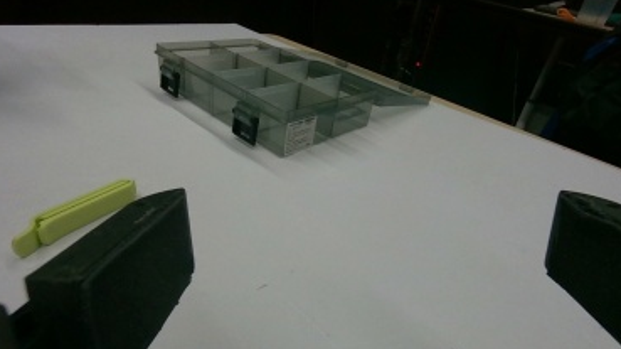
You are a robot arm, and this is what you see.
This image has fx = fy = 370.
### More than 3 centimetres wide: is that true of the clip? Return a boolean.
false

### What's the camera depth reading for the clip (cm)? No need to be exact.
Close to 19 centimetres.

